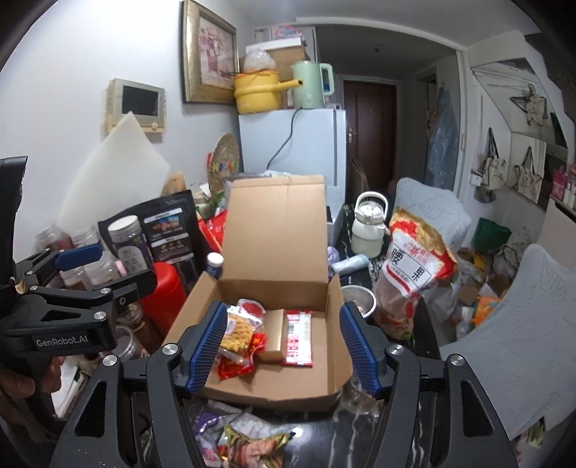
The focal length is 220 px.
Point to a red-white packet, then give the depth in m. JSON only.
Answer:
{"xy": [297, 337], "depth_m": 0.409}

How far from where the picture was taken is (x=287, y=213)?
0.491m

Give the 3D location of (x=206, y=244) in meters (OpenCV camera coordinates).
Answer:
(-0.172, -0.002, 0.475)

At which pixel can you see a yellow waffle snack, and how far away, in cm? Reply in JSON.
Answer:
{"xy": [236, 333], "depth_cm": 35.8}

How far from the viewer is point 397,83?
2.555m

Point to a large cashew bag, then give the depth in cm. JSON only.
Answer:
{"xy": [410, 266], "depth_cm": 34.8}

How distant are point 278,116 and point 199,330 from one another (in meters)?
1.032

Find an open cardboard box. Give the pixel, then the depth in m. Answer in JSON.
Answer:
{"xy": [331, 313], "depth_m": 0.363}

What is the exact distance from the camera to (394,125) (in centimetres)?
300.9

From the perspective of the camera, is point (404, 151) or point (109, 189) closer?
point (109, 189)

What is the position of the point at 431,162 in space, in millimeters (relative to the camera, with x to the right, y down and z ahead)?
(1386, -775, 1635)

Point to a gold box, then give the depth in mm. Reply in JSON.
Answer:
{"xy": [271, 335], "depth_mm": 383}

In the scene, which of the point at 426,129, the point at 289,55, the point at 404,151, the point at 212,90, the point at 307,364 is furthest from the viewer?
the point at 404,151

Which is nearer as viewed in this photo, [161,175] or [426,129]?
[161,175]

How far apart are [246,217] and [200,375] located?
440mm

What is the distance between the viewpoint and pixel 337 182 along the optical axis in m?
1.026

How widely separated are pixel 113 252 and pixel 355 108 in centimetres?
389.6

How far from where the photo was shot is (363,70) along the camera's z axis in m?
2.397

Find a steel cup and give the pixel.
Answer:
(355, 297)

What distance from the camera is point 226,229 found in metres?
0.494

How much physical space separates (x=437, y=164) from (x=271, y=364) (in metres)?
2.118

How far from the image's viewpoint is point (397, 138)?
9.953ft

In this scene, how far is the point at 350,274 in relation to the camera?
59.1cm
